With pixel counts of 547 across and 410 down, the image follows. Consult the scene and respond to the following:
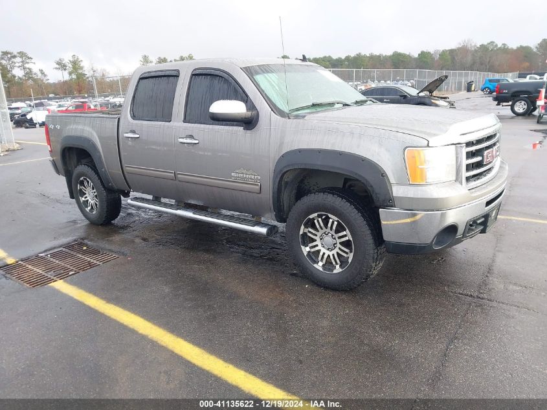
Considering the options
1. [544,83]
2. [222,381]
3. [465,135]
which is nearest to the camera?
[222,381]

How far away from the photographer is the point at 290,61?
4.81 metres

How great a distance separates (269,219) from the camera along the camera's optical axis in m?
4.14

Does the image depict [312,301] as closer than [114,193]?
Yes

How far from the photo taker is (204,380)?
271 cm

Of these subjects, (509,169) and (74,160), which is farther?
(509,169)

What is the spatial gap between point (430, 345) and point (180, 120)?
3182 mm

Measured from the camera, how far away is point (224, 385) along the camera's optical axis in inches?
105

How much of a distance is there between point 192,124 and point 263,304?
1979mm

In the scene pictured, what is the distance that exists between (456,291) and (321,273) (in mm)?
1194

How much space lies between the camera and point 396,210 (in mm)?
3203

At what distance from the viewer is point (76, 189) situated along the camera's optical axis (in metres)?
5.96

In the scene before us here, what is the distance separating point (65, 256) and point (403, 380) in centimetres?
397

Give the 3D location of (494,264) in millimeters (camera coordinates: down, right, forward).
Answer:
(593, 2204, 4238)

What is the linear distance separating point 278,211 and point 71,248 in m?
2.82

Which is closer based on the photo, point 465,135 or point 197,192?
point 465,135

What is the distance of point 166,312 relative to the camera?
11.7ft

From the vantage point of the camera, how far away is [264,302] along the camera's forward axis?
144 inches

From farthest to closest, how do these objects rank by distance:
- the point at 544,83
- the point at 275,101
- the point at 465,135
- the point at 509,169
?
the point at 544,83, the point at 509,169, the point at 275,101, the point at 465,135

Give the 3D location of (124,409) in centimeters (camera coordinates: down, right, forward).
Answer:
(120, -88, 250)

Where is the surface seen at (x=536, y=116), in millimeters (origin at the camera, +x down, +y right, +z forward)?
(-3916, 11606, 18797)

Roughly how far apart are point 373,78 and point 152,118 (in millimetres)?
29079

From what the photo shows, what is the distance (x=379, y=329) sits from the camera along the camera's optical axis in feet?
10.5
